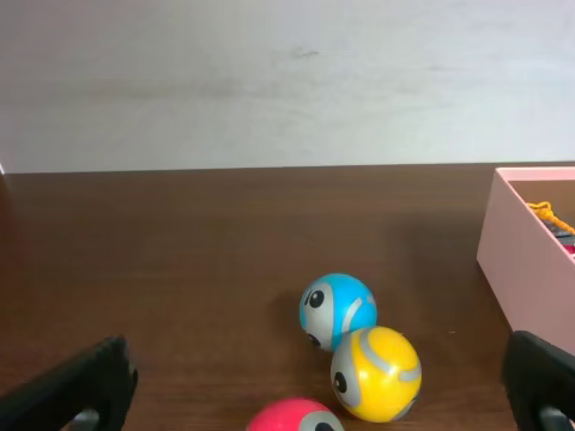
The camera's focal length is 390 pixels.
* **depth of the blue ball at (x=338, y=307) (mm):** 277
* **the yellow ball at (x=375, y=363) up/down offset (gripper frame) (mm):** 109 down
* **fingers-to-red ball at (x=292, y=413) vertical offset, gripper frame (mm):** 110 down
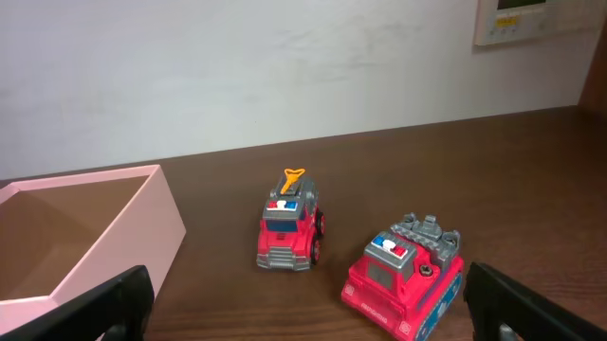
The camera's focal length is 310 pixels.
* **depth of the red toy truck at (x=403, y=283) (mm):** 223
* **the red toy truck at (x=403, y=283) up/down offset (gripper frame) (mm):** 97 down
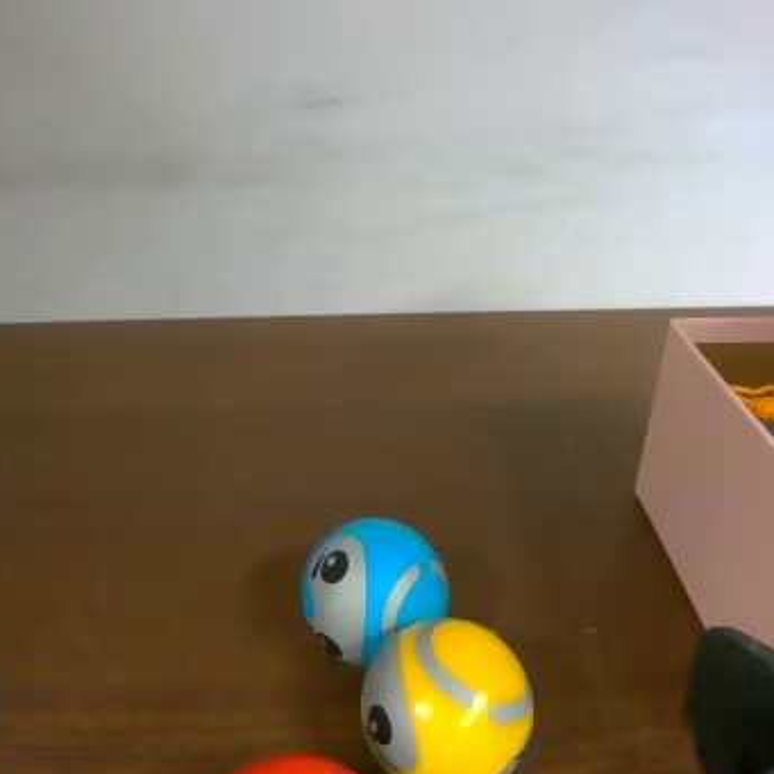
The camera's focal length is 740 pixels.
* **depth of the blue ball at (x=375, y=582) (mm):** 277
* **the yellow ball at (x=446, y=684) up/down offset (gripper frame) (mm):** 108 down
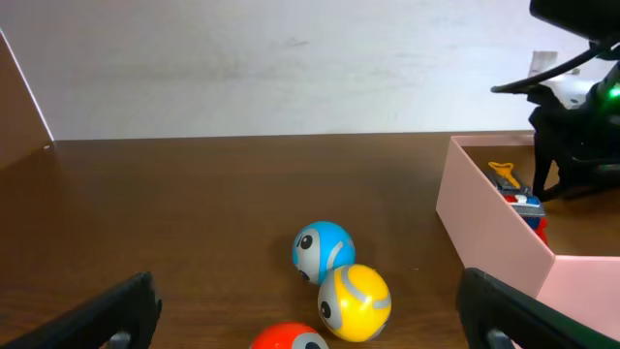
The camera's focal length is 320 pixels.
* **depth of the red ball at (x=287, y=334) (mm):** 204
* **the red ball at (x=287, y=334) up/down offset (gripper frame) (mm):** 111 down
